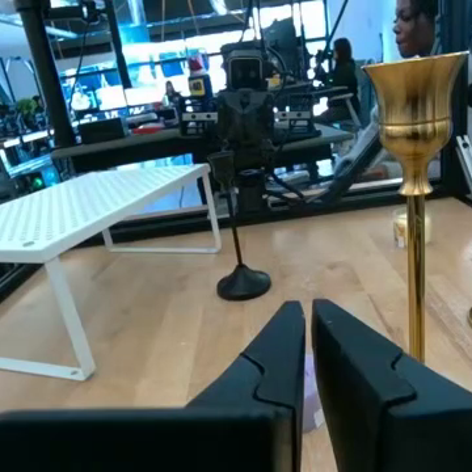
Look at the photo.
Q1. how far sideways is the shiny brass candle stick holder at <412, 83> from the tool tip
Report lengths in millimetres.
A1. Right 34mm

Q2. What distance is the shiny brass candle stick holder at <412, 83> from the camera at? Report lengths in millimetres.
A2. 127mm

